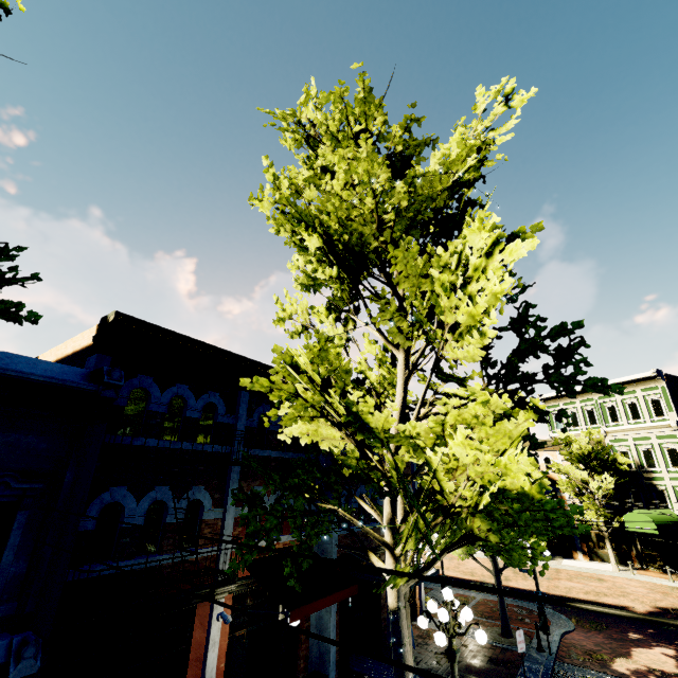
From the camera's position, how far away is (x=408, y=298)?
648 centimetres

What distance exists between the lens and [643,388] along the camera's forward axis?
91.6 ft

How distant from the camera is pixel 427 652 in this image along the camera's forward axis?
41.9 ft

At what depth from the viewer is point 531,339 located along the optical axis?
6.36 m

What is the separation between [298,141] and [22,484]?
10088 millimetres

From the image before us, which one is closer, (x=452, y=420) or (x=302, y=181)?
(x=452, y=420)

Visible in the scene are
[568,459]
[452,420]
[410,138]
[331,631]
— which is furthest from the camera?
[568,459]

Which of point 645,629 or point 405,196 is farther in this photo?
point 645,629

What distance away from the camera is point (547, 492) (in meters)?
31.2

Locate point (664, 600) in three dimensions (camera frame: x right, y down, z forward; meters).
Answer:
(18.74, 15.02, 19.50)

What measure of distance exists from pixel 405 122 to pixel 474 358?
6.31 meters

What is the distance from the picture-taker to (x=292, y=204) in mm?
8070

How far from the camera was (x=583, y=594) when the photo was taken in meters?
20.1

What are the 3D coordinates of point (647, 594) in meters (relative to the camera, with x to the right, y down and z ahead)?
(18.56, 15.38, 20.38)

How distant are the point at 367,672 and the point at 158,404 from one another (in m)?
11.3

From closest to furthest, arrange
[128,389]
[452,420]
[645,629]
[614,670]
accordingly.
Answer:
[452,420] < [128,389] < [614,670] < [645,629]

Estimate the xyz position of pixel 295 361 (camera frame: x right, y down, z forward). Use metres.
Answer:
(-0.93, 0.48, 7.14)

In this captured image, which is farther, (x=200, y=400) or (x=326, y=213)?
(x=200, y=400)

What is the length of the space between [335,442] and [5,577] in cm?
582

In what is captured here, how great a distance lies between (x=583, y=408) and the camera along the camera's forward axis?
32031 mm

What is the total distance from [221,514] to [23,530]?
458cm

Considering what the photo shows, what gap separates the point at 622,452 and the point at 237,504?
3316 centimetres

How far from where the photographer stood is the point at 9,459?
17.4 ft
